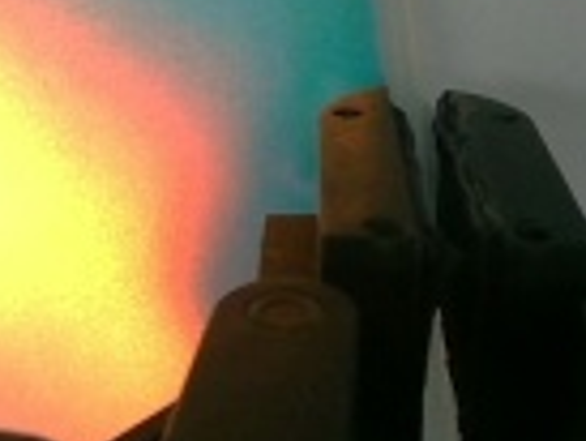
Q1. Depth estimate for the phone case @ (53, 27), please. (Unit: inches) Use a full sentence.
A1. The z-distance from the camera to the phone case @ (53, 27) is 4.3 inches.

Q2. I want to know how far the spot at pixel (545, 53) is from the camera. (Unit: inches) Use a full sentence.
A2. From the lens, the spot at pixel (545, 53) is about 4.2 inches away.

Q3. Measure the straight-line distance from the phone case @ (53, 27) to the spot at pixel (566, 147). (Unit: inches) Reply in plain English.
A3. Straight-line distance, the phone case @ (53, 27) to the spot at pixel (566, 147): 2.5 inches.

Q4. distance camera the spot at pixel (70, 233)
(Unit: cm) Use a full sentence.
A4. Seen from the camera, the spot at pixel (70, 233) lies at a depth of 11.6 centimeters.

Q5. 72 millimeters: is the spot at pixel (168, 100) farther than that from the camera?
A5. Yes

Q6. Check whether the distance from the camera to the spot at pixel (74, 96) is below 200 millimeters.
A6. Yes

